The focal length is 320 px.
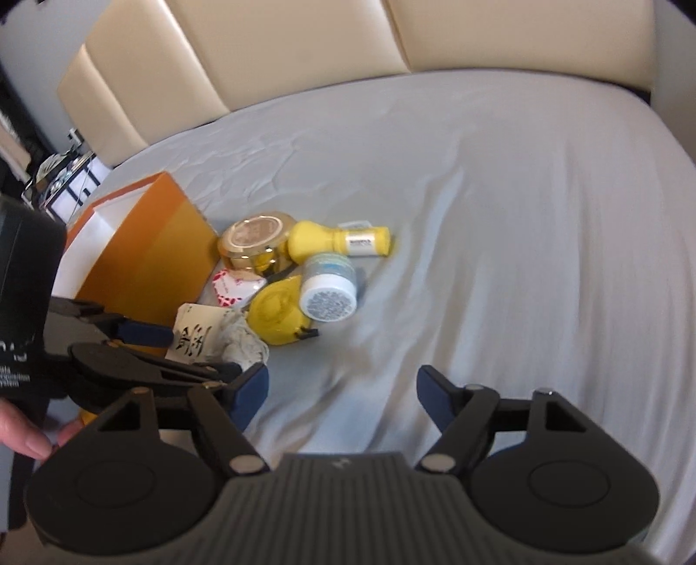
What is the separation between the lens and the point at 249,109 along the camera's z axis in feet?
2.125

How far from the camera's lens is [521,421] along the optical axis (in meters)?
0.073

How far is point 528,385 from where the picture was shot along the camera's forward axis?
6.20 inches

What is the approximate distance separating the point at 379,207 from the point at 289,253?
9.0cm

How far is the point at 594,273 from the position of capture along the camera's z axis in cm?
17.7

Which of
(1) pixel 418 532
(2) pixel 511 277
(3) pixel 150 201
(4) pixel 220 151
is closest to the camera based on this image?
(1) pixel 418 532

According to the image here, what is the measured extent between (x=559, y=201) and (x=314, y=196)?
24.1cm

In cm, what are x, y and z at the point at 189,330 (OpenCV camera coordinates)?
(-12.7, 3.0, 24.2)

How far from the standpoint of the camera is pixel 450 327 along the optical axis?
19.8cm

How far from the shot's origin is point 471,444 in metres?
0.062

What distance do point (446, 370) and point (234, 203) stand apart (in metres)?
0.335

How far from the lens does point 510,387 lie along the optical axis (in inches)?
6.34

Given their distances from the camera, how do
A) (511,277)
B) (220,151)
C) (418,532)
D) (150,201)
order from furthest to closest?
(220,151) → (150,201) → (511,277) → (418,532)

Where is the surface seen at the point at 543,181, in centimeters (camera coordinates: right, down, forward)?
(17.5, -10.0, 24.0)

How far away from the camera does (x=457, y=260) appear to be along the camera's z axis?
0.736 ft

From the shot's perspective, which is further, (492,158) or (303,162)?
(303,162)

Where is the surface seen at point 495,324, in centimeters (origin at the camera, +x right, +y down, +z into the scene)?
(9.2, 1.9, 18.7)

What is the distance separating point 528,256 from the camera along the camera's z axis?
0.672 ft

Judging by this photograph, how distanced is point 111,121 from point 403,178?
117.6 cm

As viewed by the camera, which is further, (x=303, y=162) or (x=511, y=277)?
(x=303, y=162)

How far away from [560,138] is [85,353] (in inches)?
17.16

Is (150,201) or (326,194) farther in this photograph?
(326,194)

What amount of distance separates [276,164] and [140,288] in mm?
257
